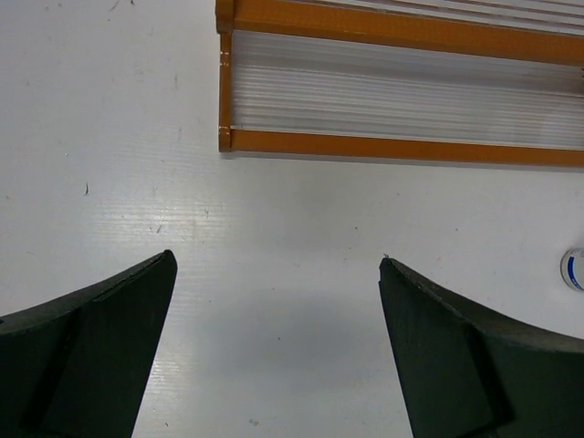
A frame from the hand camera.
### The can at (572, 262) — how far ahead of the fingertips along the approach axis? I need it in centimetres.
About 15.2 cm along the axis.

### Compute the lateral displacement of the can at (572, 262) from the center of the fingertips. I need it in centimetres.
Close to 33.7 cm right.

